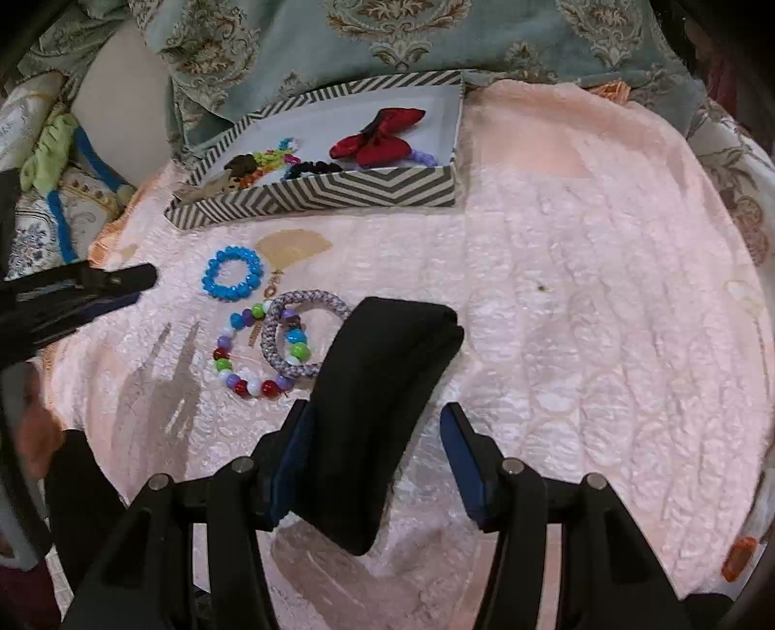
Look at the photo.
| required jaw opening for the black pouch | 4 centimeters |
| farther one between the black pouch and the striped box | The striped box |
| dist the striped box at pixel [339, 191] to the black pouch at pixel [382, 401] | 16 centimeters |
